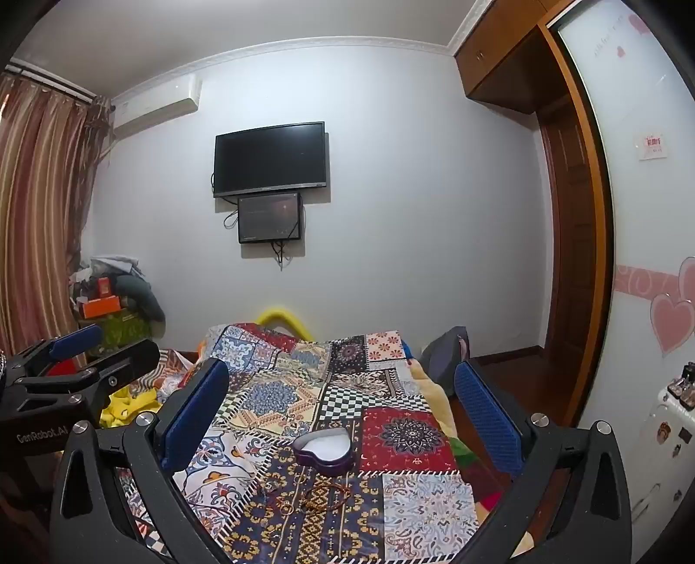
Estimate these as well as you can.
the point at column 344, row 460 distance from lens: 0.34 metres
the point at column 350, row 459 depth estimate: 0.35 metres
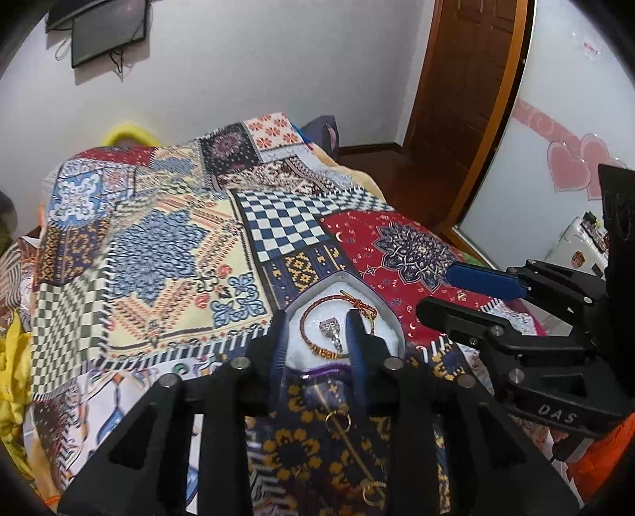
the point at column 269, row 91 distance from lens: 1.14 metres
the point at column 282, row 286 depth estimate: 0.24 metres
